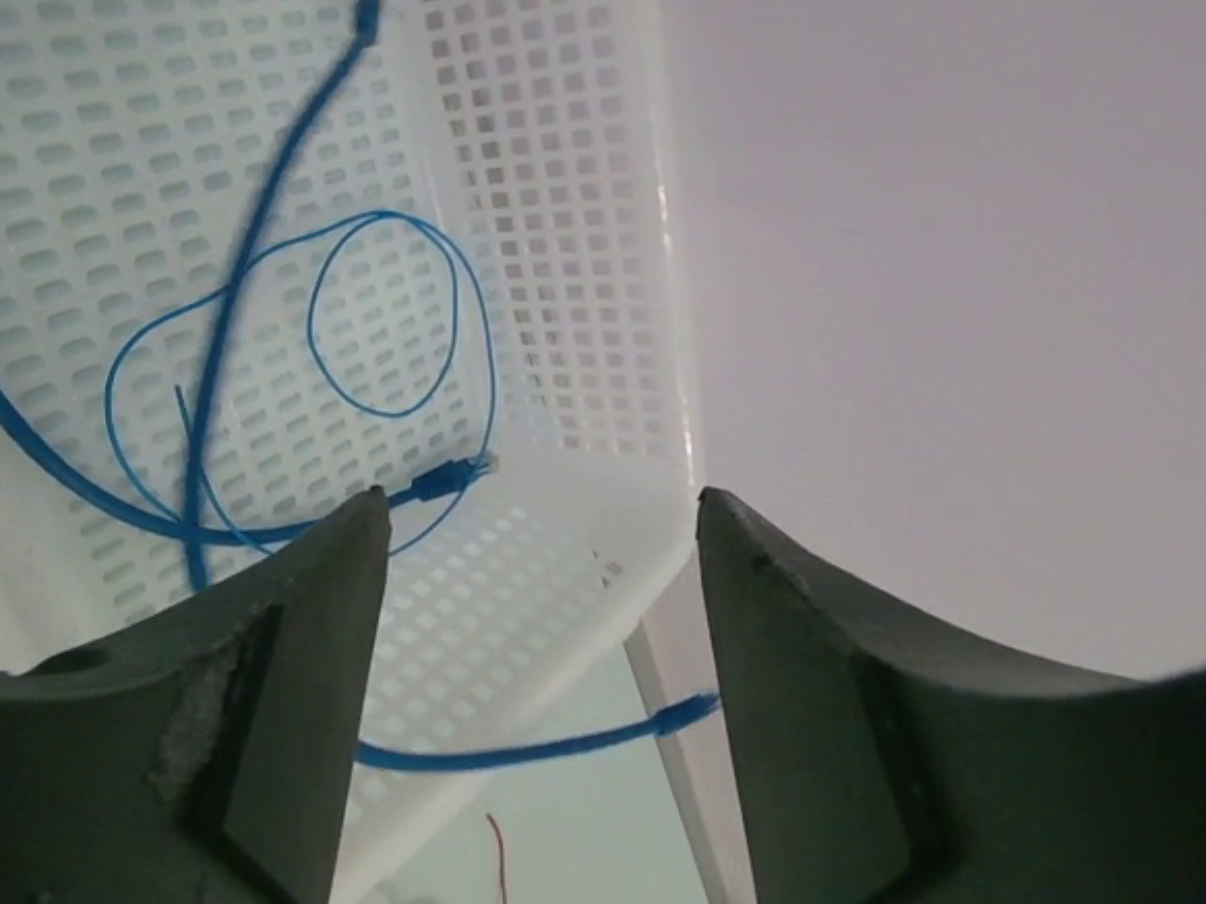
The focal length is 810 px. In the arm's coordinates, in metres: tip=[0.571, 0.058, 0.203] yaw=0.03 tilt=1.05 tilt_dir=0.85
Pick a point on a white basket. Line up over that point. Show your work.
White basket: at (133, 54)
Spot straight below the gripper: (127, 403)
Offset right in the picture ≈ 0.011 m
Offset up in the picture ≈ 0.110 m
Picture right, in the arm's axes = (cos(yaw), sin(yaw)) = (cos(0.03), sin(0.03)) = (1.000, 0.030)
Picture up, in the arm's axes = (-sin(yaw), cos(yaw)) = (-0.030, 1.000)
Move = offset right × picture right + offset up × picture up = 0.011 × (1.000, 0.030) + 0.110 × (-0.030, 1.000) = (0.008, 0.110) m
Goal = tip + move = (0.571, 0.058) + (0.008, 0.110) = (0.579, 0.168) m
Distance to move = √(0.008² + 0.110²) = 0.110 m
Lined up to begin with (within 0.02 m)? 0.110 ≥ 0.02, so no
